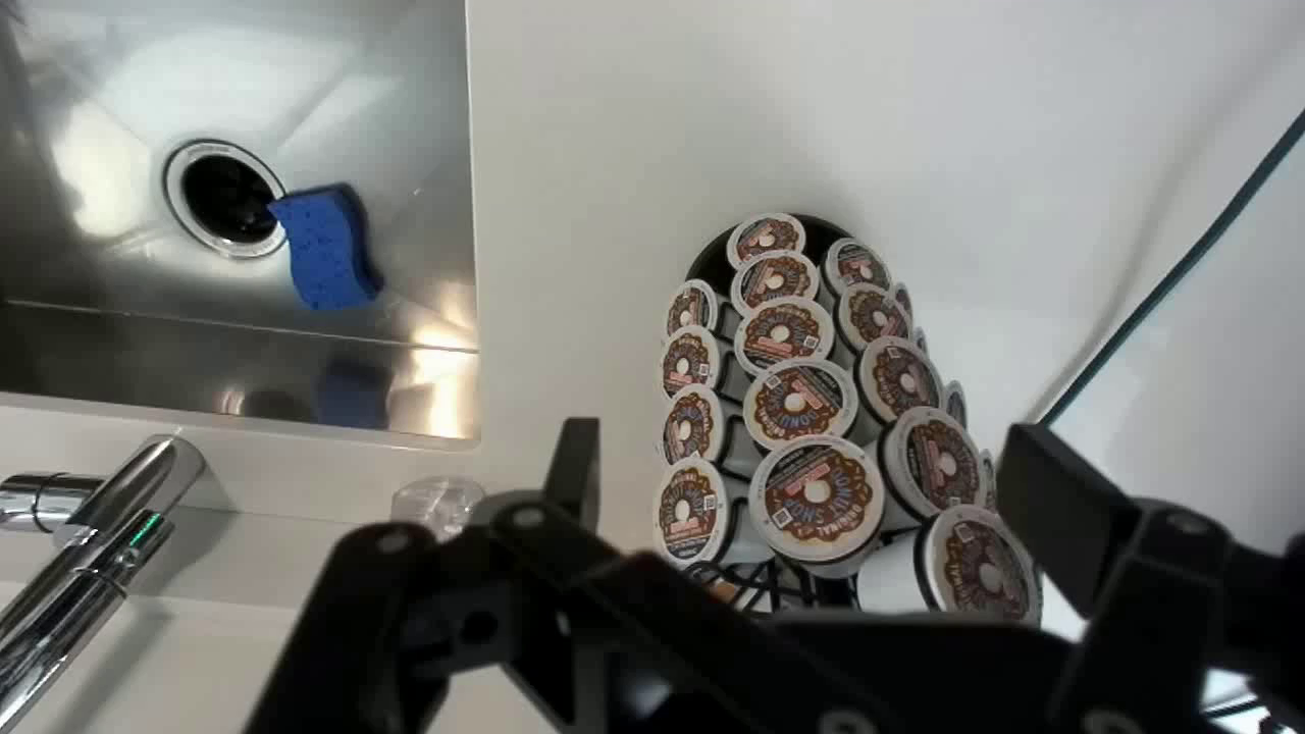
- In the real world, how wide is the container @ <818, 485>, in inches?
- approximately 2 in
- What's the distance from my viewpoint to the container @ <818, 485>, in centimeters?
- approximately 28 cm
